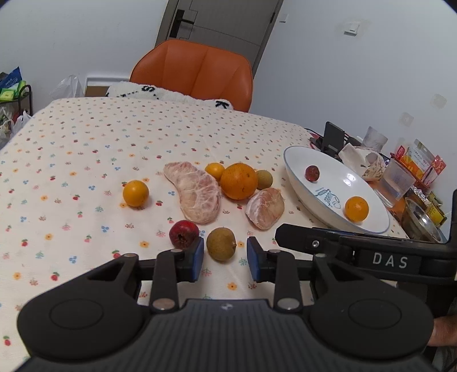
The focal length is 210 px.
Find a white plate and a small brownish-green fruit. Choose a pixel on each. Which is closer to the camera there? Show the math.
White plate: pixel (327, 207), depth ~ 22.3 cm
Small brownish-green fruit: pixel (221, 244), depth ~ 16.7 cm
Depths: 16.7 < 22.3
Answer: small brownish-green fruit
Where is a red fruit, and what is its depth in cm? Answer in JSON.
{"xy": [183, 233], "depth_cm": 16.4}
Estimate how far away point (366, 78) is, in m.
0.803
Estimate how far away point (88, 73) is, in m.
1.161
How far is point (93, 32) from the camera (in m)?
0.962
